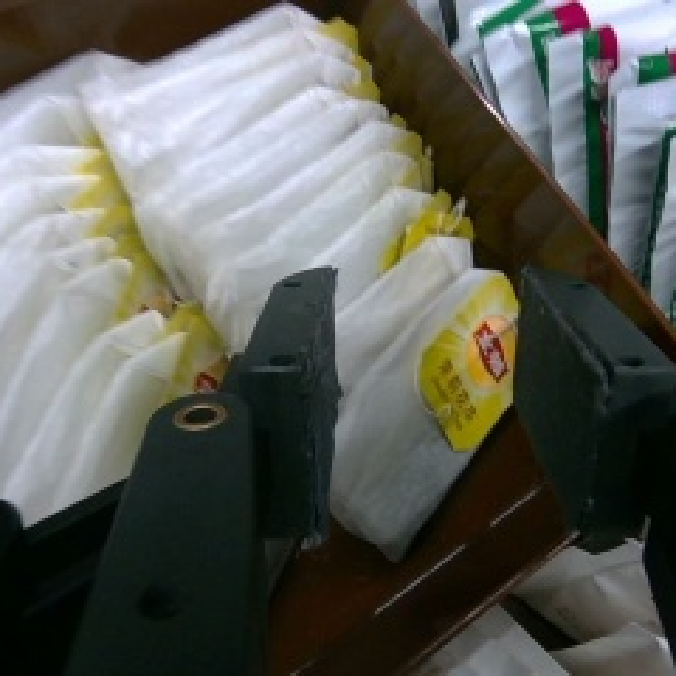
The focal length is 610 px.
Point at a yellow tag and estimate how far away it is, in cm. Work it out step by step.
Pixel: (466, 364)
Edges: (459, 449), (474, 295)
Span in pixels = sqrt((474 - 459)^2 + (449 - 295)^2) = 155 px
Physical span: about 3.2 cm
Distance from the camera = focal length * physical span / span in pixels = 610 * 3.2 / 155 = 12.6 cm
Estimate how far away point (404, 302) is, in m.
0.121
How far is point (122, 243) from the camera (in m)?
0.118
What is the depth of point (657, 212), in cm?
11.8
